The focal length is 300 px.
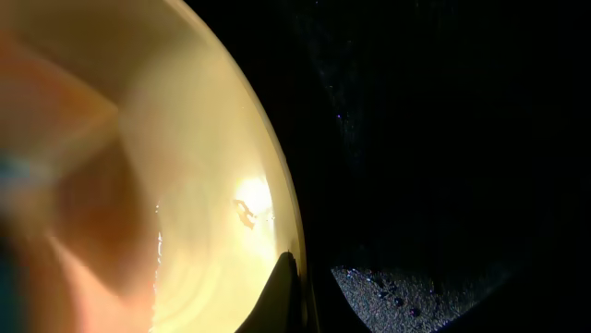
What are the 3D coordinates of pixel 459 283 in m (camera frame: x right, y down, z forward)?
(0.050, 0.035, 0.089)

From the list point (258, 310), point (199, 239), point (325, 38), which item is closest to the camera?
point (258, 310)

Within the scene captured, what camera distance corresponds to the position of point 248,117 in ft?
0.299

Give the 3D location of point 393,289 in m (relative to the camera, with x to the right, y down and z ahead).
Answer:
(0.032, 0.040, 0.095)

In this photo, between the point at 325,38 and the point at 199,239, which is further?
the point at 199,239

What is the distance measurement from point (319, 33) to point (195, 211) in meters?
0.072

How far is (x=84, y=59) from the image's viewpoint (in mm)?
106

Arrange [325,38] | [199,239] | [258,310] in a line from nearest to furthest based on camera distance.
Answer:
[258,310]
[325,38]
[199,239]

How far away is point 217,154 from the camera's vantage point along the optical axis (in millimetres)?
98

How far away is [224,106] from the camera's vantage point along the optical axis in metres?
0.094

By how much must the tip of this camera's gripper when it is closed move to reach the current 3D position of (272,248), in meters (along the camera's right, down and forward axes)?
(-0.006, -0.008, 0.002)

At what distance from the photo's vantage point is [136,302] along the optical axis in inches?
4.70

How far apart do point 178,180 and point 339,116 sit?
2.39 inches

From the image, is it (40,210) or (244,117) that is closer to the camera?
(244,117)

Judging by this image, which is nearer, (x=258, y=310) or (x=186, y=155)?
(x=258, y=310)

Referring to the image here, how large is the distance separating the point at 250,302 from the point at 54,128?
100 millimetres

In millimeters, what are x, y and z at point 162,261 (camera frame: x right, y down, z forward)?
(-50, 37, 115)

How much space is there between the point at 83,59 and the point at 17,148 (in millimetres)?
49

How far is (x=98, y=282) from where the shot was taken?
0.122 m

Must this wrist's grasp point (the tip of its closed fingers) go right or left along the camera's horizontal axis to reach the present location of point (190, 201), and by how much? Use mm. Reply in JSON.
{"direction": "left", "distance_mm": 36}

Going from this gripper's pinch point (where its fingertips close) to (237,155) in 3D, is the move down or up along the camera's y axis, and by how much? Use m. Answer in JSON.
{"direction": "up", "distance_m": 0.038}

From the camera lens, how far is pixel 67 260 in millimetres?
124

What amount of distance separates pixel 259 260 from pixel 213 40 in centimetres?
7.1

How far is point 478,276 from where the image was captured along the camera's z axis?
0.087 m

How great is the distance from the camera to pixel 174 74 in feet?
0.321

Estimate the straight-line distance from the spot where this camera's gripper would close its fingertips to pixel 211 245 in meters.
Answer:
0.031

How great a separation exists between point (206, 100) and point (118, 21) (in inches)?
1.56
